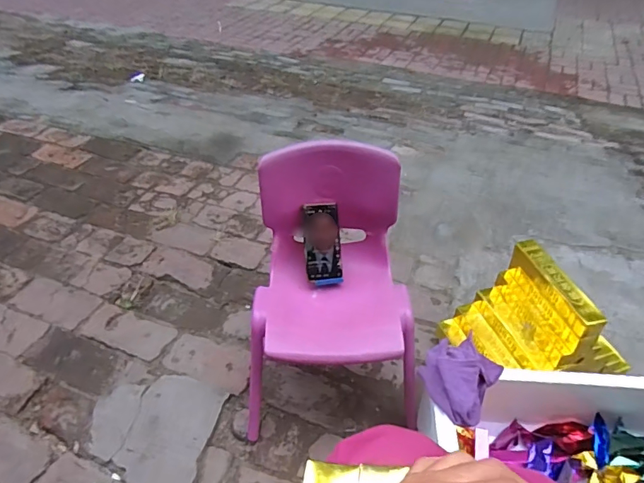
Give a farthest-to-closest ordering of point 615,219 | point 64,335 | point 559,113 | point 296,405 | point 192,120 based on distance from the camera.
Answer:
point 559,113 → point 192,120 → point 615,219 → point 64,335 → point 296,405

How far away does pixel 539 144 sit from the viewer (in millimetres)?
1912

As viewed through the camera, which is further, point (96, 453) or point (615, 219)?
point (615, 219)

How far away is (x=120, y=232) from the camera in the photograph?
1347mm

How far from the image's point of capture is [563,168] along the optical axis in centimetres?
170.3

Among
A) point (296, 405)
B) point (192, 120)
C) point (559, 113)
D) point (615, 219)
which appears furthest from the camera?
point (559, 113)

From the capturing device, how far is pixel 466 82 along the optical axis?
265.0 cm

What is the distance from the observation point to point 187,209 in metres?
1.427

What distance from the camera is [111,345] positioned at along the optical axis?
1.073m

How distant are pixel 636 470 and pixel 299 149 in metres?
0.790

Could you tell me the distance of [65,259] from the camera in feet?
4.173

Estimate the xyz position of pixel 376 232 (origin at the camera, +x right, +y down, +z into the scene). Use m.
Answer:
(0.110, -0.019, 0.922)

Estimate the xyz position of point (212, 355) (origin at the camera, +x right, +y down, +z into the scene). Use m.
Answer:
(-0.256, 0.268, 1.061)

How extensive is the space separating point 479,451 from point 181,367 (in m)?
0.652

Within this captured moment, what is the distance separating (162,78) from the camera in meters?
2.366

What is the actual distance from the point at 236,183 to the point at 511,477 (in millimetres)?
1399

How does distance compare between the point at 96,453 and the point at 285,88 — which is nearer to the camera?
the point at 96,453

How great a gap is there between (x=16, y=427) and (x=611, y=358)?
120.7cm

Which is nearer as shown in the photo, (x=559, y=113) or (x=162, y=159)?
(x=162, y=159)

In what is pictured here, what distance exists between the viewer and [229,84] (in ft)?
7.820

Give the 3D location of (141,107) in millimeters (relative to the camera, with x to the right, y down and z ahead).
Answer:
(-778, -578, 1952)

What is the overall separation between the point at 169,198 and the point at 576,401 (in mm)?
1231

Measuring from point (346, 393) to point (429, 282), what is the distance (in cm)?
38.6
